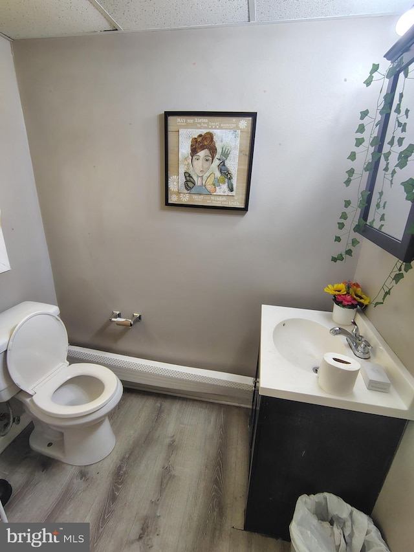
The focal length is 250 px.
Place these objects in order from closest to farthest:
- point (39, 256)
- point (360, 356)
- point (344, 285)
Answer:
point (360, 356)
point (344, 285)
point (39, 256)

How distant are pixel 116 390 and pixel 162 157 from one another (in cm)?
133

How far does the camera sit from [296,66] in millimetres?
1185

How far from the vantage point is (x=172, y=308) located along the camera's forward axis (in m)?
1.72

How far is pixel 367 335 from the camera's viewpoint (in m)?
1.14

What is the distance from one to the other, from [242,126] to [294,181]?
1.26 feet

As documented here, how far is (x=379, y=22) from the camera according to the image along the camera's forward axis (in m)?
1.08

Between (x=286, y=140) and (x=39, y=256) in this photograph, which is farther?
(x=39, y=256)

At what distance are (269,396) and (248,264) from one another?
80 centimetres

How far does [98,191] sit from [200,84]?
0.83 metres

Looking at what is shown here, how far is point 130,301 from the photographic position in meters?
1.77

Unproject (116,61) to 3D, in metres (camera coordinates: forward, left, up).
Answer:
(1.32, 0.48, 1.12)

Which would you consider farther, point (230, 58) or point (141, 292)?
point (141, 292)

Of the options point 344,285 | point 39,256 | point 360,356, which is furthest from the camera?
point 39,256

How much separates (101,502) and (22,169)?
1.89 meters

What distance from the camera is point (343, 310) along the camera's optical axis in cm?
126

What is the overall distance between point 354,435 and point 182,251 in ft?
3.94

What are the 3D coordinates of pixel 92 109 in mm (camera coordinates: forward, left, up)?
(1414, 638, 929)

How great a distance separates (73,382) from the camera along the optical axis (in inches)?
60.8

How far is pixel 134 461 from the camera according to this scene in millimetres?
1463

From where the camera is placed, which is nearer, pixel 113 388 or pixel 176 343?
pixel 113 388

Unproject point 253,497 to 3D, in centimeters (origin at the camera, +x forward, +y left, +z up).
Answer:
(108, -20, -94)

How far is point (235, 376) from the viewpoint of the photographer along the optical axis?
1684 millimetres
